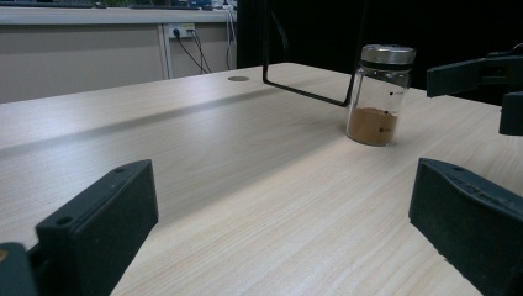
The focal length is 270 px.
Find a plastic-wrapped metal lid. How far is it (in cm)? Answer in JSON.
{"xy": [392, 54], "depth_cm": 27.3}
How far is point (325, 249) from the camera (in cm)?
17.9
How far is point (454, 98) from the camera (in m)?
0.511
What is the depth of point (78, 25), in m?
1.323
